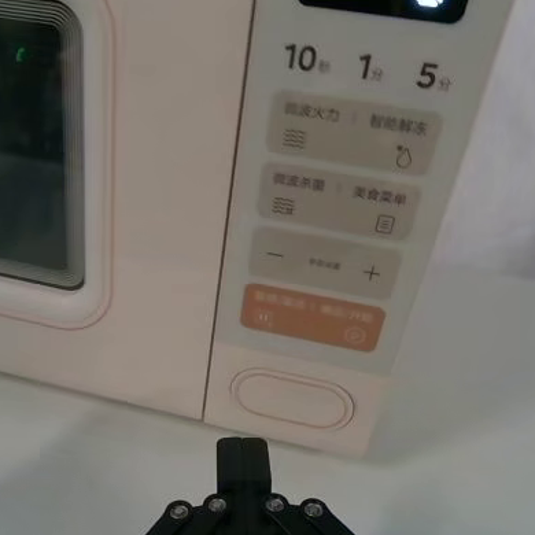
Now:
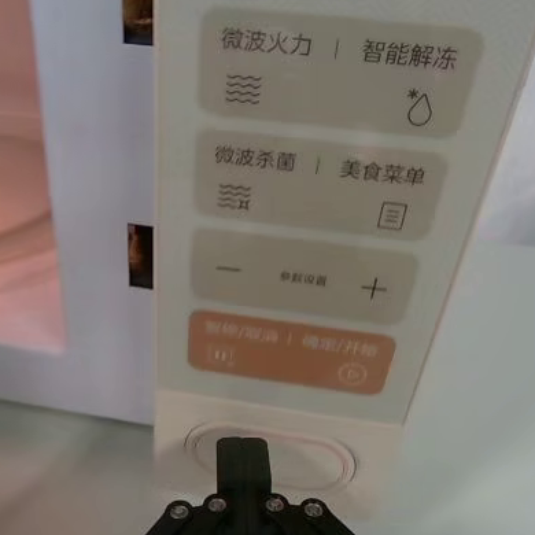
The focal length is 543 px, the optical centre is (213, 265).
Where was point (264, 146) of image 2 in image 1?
[305, 174]
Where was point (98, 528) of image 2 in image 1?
[158, 450]
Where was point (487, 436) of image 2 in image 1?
[461, 416]
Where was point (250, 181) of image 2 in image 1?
[294, 196]
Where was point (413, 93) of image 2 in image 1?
[400, 148]
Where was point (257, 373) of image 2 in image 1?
[287, 332]
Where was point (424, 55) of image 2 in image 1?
[407, 125]
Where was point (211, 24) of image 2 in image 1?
[279, 99]
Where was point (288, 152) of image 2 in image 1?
[320, 179]
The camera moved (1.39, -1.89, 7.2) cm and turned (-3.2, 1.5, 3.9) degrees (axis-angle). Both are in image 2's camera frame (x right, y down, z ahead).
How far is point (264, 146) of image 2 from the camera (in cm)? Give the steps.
Same point in image 1: (305, 174)
Lens distortion: small
Corrected for the turn = (305, 174) rotated by (3.2, -1.5, -3.9) degrees = (284, 137)
Parallax in x = 284 - 264 = 20 px
Pixels from centre = 284 - 213 = 71 px
Depth = (focal length · move right - pixels from centre · move ahead) / parallax = (543 · 1.39 - 71 · 7.2) / 20 = (754.77 - 511.2) / 20 = 243.57 / 20 = 12.2 cm
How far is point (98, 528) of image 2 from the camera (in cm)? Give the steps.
Same point in image 1: (158, 450)
Lens distortion: small
Corrected for the turn = (158, 450) rotated by (3.2, -1.5, -3.9) degrees = (156, 421)
Parallax in y = 421 - 528 = -107 px
Pixels from centre = 421 - 265 = 156 px
Depth = (focal length · move down - pixels from centre · move ahead) / parallax = (543 · (-1.89) - 156 · 7.2) / (-107) = (-1026.27 - 1123.2) / (-107) = -2149.47 / (-107) = 20.1 cm
